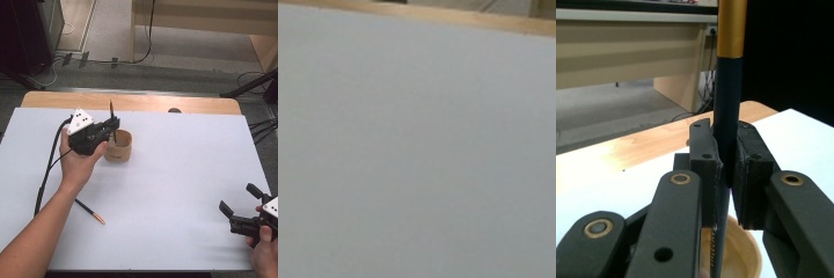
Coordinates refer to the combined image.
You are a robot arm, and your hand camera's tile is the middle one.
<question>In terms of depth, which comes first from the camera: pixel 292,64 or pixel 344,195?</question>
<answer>pixel 344,195</answer>
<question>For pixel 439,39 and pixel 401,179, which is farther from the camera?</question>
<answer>pixel 439,39</answer>
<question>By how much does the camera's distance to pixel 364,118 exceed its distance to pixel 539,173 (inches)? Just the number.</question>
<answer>1.9</answer>
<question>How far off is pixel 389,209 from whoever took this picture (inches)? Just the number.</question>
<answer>9.1</answer>
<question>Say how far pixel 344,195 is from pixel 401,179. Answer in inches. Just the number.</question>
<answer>1.2</answer>
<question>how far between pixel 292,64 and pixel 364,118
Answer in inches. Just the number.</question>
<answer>4.2</answer>
